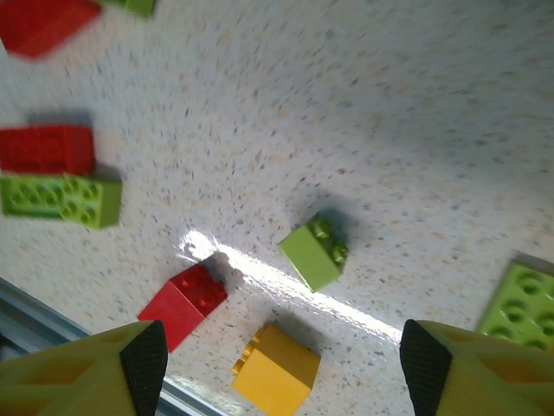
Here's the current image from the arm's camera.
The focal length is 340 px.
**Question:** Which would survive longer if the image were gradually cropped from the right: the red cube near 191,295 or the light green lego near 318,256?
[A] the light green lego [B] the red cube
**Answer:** B

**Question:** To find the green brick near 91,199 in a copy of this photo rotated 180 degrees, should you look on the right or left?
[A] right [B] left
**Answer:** A

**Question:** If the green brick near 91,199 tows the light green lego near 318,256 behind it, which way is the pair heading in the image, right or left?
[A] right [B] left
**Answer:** B

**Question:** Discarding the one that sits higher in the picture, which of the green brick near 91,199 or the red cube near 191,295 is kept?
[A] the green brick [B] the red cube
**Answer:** B

